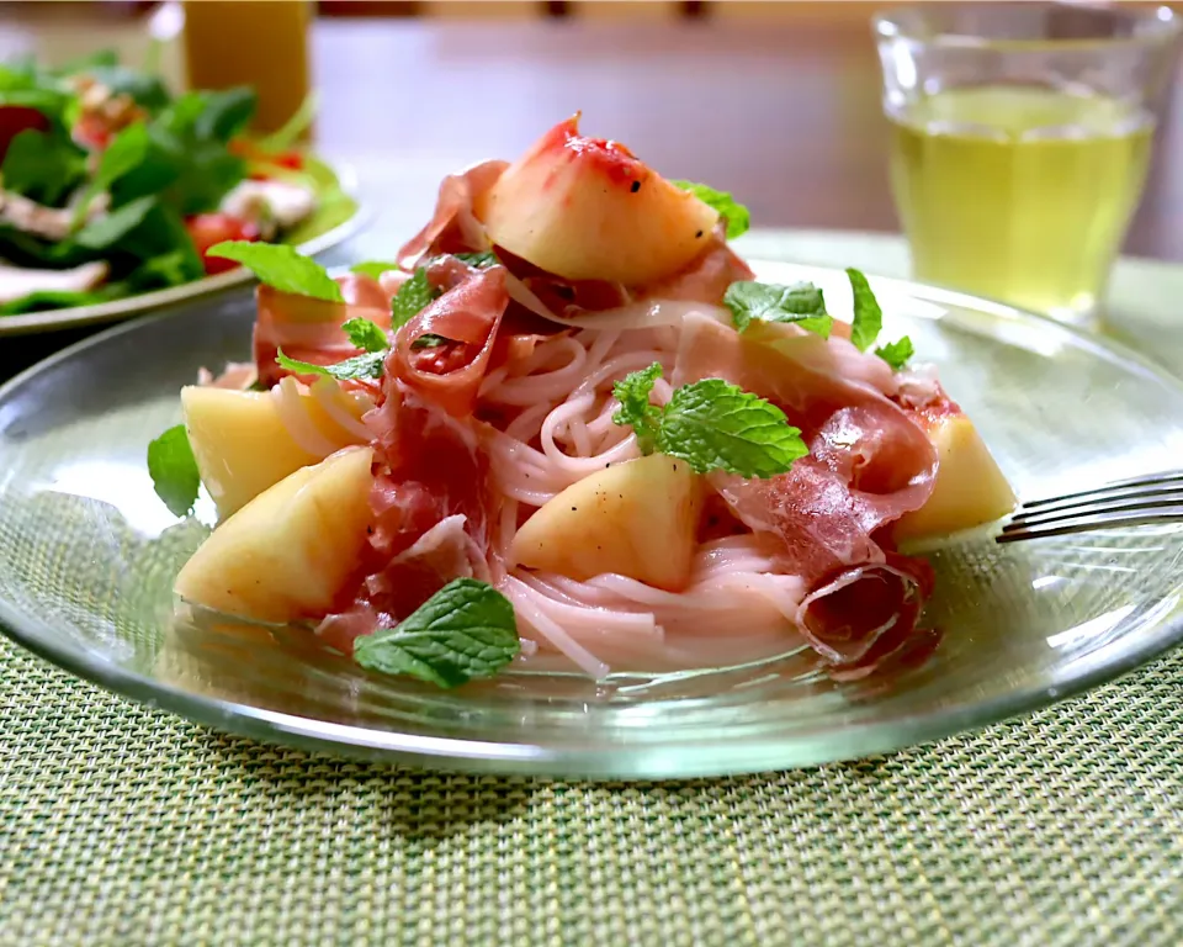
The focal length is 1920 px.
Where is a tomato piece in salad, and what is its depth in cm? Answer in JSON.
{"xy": [217, 234], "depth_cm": 68.3}
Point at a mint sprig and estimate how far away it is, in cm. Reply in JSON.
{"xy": [709, 427], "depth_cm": 42.6}
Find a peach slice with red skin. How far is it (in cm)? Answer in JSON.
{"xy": [594, 211], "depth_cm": 45.5}
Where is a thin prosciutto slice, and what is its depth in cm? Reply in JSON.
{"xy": [829, 482], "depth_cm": 43.7}
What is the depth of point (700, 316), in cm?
45.6
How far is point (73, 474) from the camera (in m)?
0.476
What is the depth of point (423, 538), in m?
0.422
